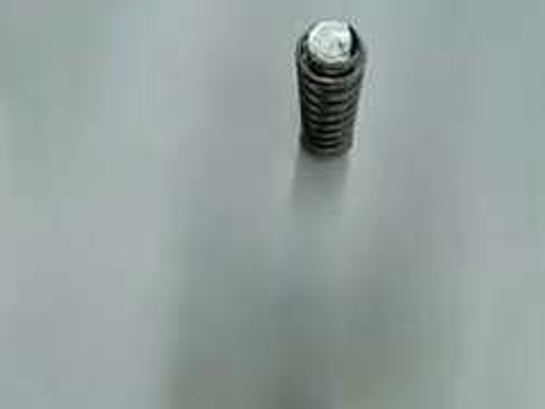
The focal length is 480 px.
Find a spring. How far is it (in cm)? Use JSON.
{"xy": [331, 50], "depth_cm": 9.3}
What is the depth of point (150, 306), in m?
0.145
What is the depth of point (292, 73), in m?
0.154
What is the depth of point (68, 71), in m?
0.158
